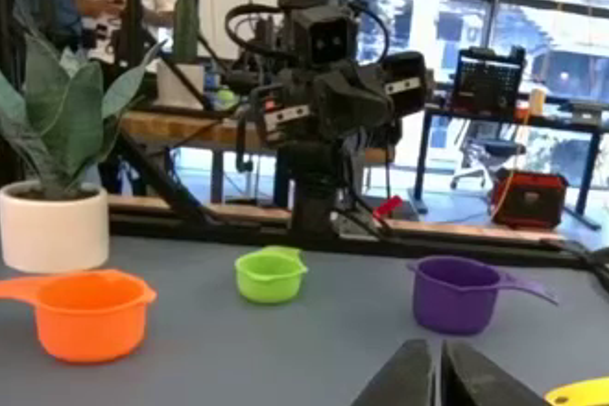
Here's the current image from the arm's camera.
<question>Which way in the image should the small orange plastic measuring cup at <85, 327> be dragged so it ends up nearer the purple cup at <438, 309>, right or left?</question>
<answer>right</answer>
<question>Moving from the purple cup at <438, 309> to the green cup at <270, 270>, does the horizontal pixel coordinate increase?</question>
<answer>no</answer>
<question>Suppose someone exchanges the positions of the green cup at <270, 270> and the small orange plastic measuring cup at <85, 327>; where would the green cup at <270, 270> sit relative to the small orange plastic measuring cup at <85, 327> in the photo, right or left?</question>
<answer>left</answer>
<question>Dragging both straight at the camera, does the green cup at <270, 270> reach it before the small orange plastic measuring cup at <85, 327>?</question>
<answer>no</answer>
